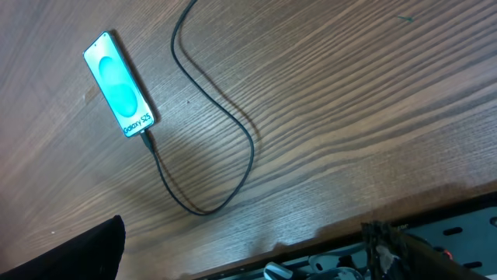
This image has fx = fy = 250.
Q: What is the projected distance from the fingertips to the phone @ 102,54 along the approach direction?
A: 0.311 meters
Q: Which side would I find the phone @ 102,54 on relative to my fingers, left or right?
A: Left
Q: how about the phone @ 102,54, up or down from the gripper's centerline in the gripper cam?
A: Up
